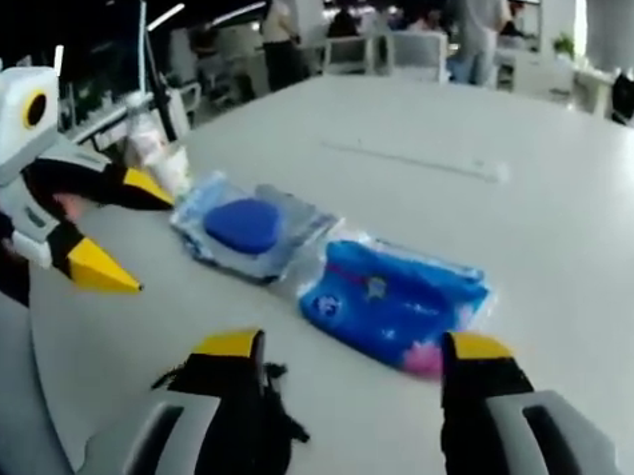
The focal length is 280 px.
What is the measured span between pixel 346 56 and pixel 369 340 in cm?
276.6

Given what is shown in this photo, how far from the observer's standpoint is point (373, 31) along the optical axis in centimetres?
273.0

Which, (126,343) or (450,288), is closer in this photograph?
(450,288)

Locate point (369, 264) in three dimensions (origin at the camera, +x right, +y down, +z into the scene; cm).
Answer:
(3.9, 2.1, 21.3)

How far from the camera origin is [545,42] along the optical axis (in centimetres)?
271.8

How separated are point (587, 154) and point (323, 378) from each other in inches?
22.95

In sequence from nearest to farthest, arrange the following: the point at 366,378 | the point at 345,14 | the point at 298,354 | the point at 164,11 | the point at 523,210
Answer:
1. the point at 366,378
2. the point at 298,354
3. the point at 523,210
4. the point at 345,14
5. the point at 164,11

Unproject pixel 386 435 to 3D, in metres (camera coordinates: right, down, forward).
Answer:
(0.039, 0.129, 0.145)

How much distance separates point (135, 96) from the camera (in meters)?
0.33

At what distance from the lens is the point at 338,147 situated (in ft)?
1.49

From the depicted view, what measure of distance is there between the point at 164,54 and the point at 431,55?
15.663 feet

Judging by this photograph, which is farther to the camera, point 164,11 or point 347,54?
point 164,11

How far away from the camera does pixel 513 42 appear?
8.656 ft

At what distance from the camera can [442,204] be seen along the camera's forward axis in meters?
0.30

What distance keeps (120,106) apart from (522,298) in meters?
0.84

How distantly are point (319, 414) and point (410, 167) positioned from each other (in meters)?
0.33

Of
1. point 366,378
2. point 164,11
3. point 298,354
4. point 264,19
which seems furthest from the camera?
point 164,11

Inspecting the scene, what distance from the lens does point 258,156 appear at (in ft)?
1.55

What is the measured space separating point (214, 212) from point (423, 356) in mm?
287

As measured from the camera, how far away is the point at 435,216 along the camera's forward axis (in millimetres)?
289

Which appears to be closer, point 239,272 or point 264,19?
point 239,272

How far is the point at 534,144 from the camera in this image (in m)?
0.38

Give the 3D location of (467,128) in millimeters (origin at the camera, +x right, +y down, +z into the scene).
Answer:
(284, -203, 452)
